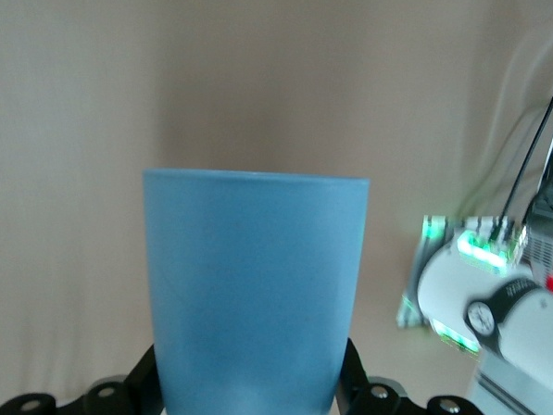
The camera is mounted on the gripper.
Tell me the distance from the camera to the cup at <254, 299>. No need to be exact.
0.10 m
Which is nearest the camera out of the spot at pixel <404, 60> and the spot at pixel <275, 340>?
the spot at pixel <275, 340>
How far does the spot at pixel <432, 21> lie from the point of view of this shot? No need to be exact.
0.47 m
